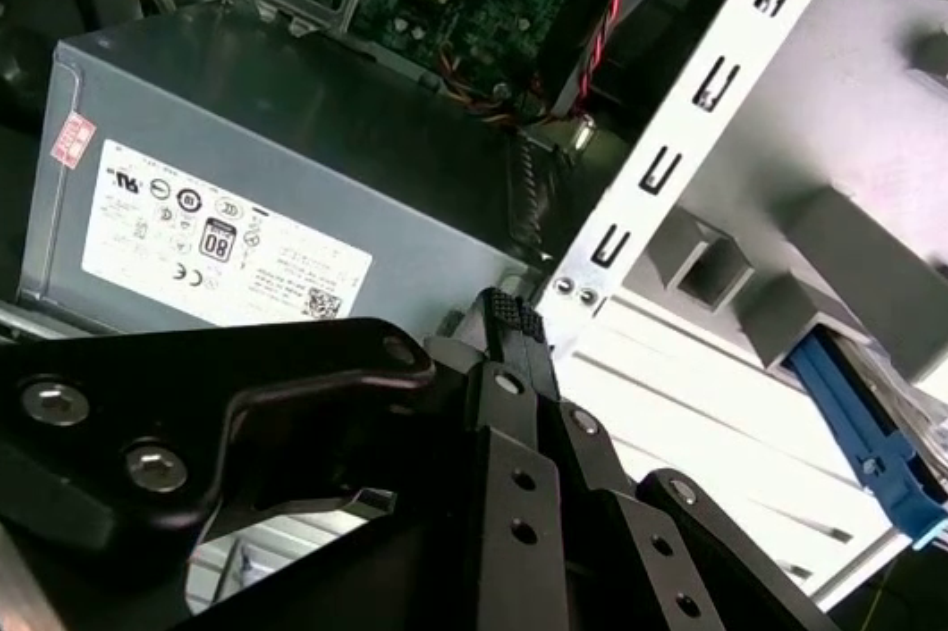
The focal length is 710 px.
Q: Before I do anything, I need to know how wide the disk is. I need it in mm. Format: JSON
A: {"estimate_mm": 22}
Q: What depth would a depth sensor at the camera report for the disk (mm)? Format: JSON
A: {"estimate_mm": 284}
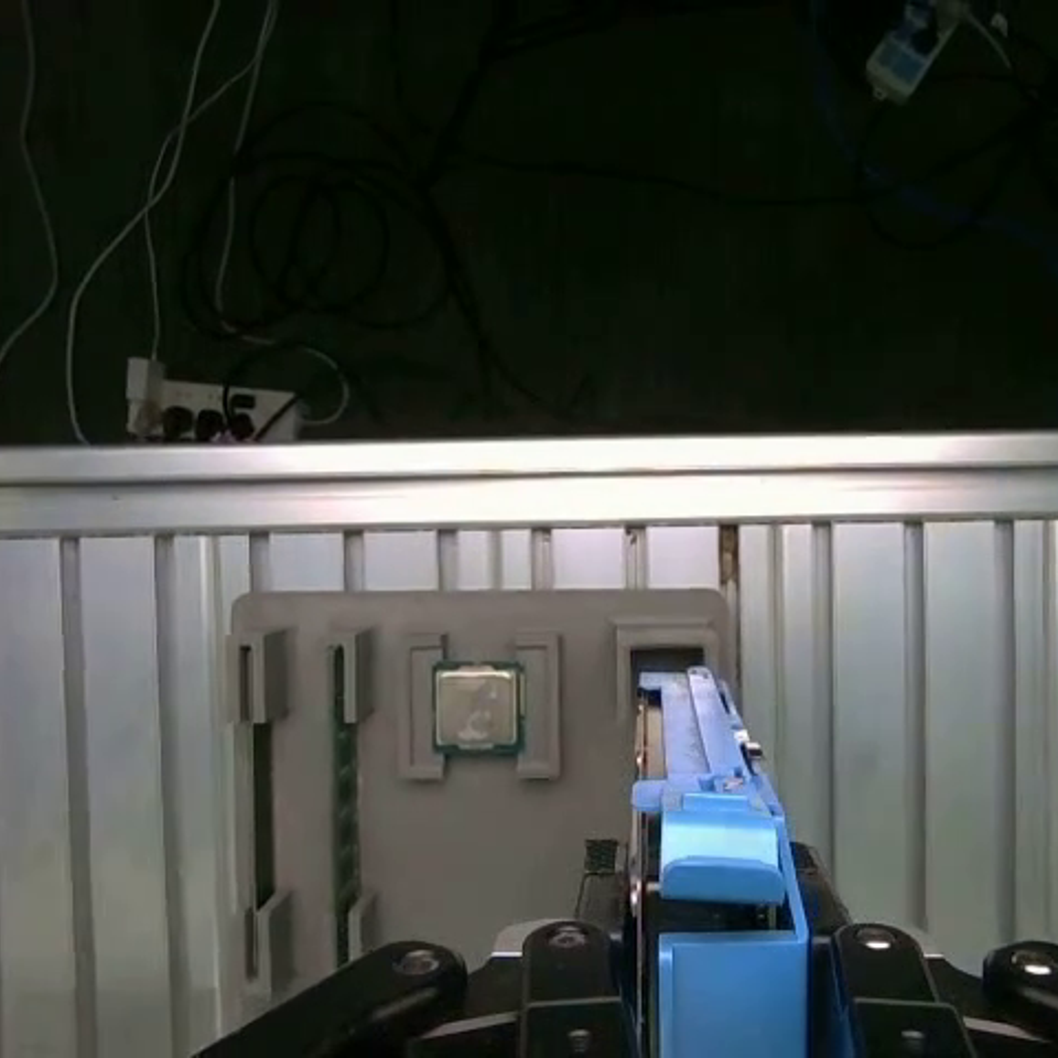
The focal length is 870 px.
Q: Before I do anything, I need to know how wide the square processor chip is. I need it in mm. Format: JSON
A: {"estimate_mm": 37}
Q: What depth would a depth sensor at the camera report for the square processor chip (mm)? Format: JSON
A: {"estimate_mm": 351}
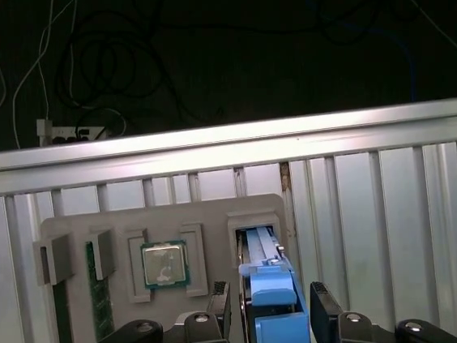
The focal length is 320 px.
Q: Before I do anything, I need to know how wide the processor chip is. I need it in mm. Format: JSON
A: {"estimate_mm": 35}
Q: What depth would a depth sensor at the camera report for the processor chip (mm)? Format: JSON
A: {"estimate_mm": 257}
